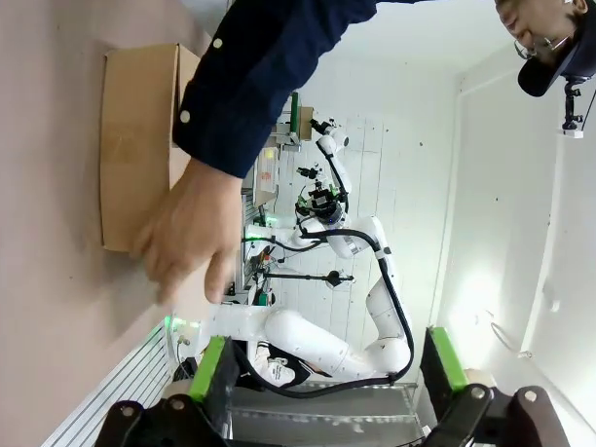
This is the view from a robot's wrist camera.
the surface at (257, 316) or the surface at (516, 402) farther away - The surface at (257, 316).
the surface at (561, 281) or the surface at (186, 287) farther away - The surface at (561, 281).
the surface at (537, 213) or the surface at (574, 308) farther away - The surface at (537, 213).
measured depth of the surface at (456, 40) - 2.49 m.
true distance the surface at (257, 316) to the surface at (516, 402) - 0.96 m.
